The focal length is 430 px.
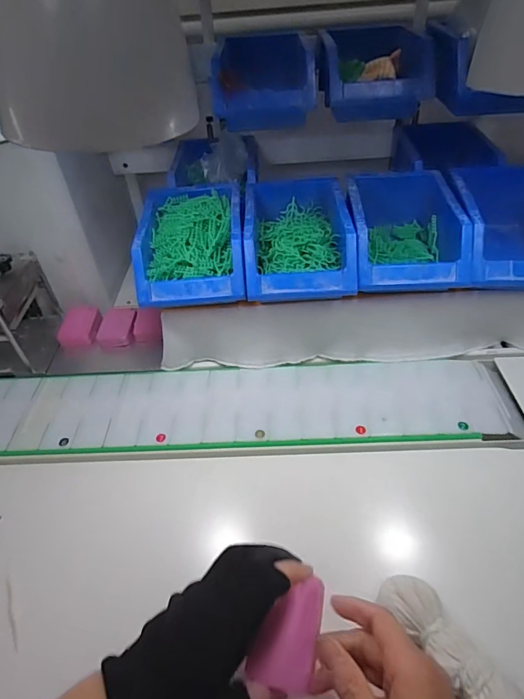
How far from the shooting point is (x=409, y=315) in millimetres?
535

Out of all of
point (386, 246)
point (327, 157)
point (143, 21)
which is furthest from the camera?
point (327, 157)

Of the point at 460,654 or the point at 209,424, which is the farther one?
the point at 209,424

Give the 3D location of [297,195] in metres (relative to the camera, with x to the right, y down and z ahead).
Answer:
(0.048, -0.208, 0.580)

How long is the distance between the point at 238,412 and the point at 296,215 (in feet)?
0.889

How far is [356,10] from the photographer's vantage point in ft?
2.139

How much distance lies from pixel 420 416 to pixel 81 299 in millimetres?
531

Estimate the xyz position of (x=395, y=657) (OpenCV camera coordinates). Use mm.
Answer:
(83, 192, 267)

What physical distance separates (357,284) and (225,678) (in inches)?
14.57

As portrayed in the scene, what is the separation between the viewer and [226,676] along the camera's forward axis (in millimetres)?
264

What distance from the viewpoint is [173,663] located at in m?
0.258

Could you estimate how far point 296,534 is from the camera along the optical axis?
0.727 meters

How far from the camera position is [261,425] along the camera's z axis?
50.2 cm

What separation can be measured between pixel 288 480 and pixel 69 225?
1.753 ft

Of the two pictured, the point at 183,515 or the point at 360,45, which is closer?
the point at 360,45

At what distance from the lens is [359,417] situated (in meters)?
0.500

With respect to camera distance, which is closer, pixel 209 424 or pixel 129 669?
pixel 129 669

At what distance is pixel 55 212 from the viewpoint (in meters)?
0.609

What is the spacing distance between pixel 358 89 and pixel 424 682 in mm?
562

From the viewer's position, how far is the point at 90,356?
631mm

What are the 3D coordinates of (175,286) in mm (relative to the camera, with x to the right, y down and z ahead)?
(-99, -72, 489)

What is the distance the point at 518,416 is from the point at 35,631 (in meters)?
0.553

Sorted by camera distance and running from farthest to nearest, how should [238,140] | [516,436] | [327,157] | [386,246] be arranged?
1. [327,157]
2. [238,140]
3. [386,246]
4. [516,436]
